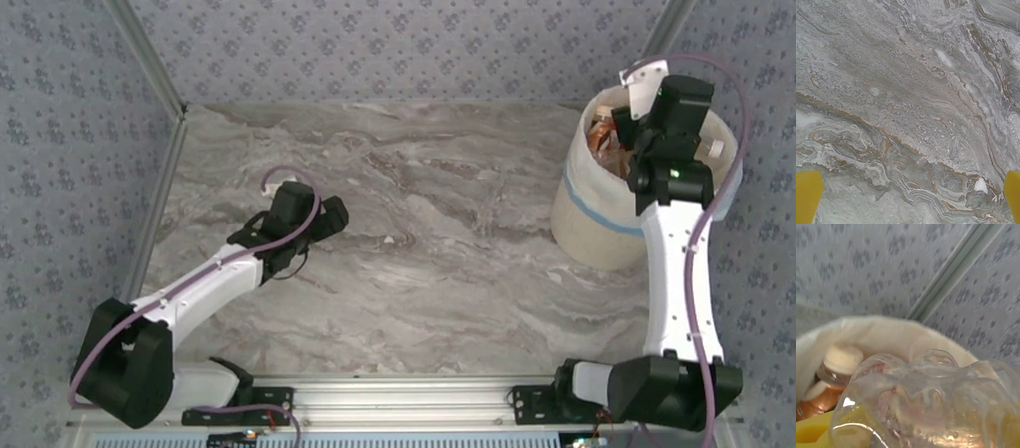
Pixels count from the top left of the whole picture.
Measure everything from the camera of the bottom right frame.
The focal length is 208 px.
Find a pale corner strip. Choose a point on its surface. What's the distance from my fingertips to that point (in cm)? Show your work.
Where the fingertips would meet: at (934, 411), depth ≈ 9.3 cm
Pale corner strip: at (969, 258), depth ≈ 45.8 cm
Ahead = object depth - fingertip depth = 45.8 - 9.3 = 36.5 cm
Right of the fingertips ≈ 8.1 cm
Down from the fingertips ≈ -20.0 cm
Distance = sqrt(ahead^2 + right^2 + down^2) = sqrt(36.5^2 + 8.1^2 + (-20.0)^2) = 42.4 cm
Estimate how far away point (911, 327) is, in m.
0.223
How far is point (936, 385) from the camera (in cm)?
7.2
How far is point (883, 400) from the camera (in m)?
0.069
